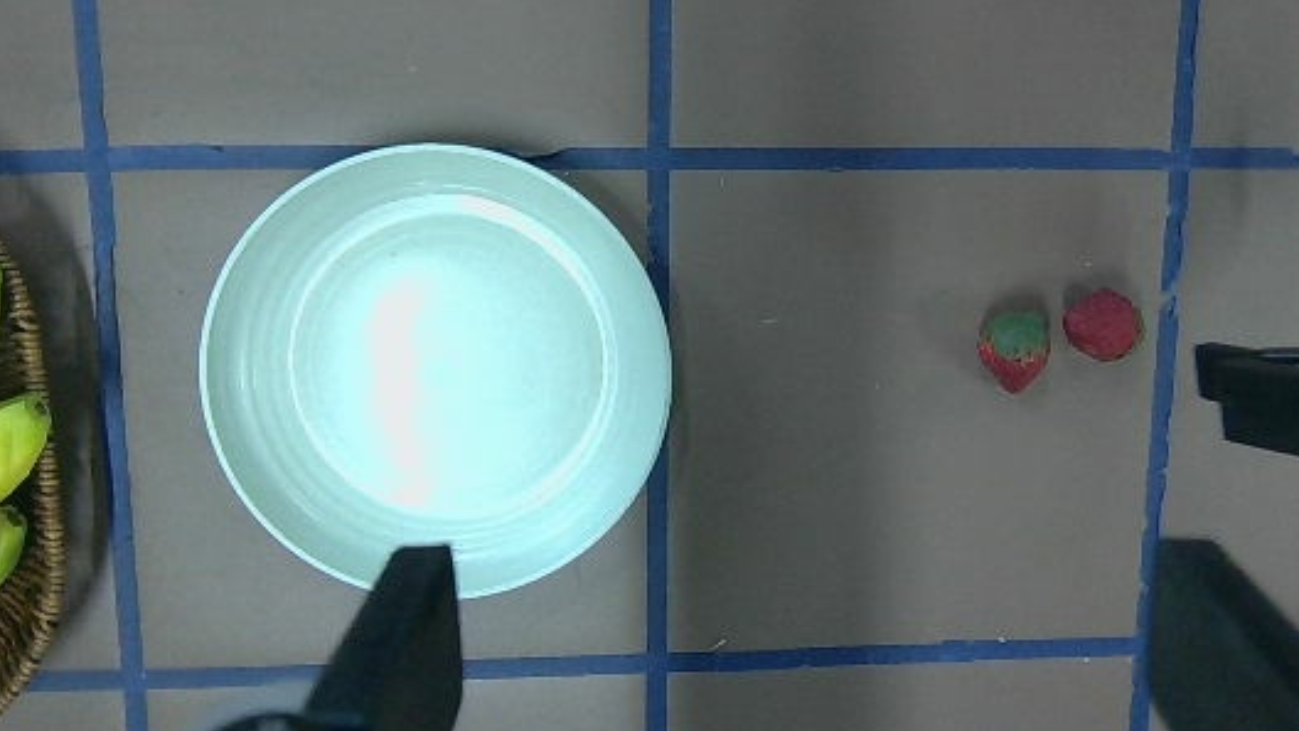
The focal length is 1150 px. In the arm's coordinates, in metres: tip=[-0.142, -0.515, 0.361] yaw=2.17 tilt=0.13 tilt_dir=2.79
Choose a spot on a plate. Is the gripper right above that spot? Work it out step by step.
Plate: at (439, 345)
Where the gripper would land: (680, 269)
Gap right in the image ≈ -0.107 m
Gap up in the image ≈ -0.030 m
Image right, in the arm's axes = (cos(yaw), sin(yaw)) = (cos(2.17), sin(2.17)) = (-0.564, 0.826)
Image up, in the arm's axes = (-sin(yaw), cos(yaw)) = (-0.826, -0.564)
Move = gap right * image right + gap up * image up = -0.107 * (-0.564, 0.826) + (-0.030) * (-0.826, -0.564) = (0.085, -0.071) m
Goal = tip + move = (-0.142, -0.515) + (0.085, -0.071) = (-0.057, -0.586) m
Length of the move = sqrt(0.085^2 + (-0.071)^2) = 0.111 m
Lined up (within 0.02 m)? 0.111 >= 0.02, so no
